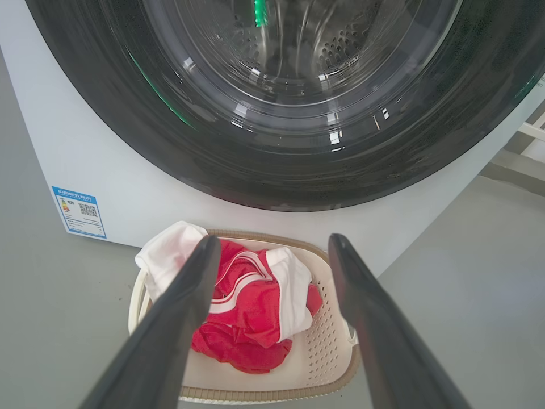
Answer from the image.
**What is the direct line distance between the washing machine door at pixel 279,102 and point 419,324 (millimeters)? Leave out the unit.**
528

**Next, the distance between point 380,161 and point 373,128. Answer in millimeters. Leave out the unit.**
38

**Compared with the washing machine door at pixel 279,102, is point 149,38 closer to the camera?**
yes

**Which is the closer of the two, point 153,57 or point 419,324?**
point 153,57

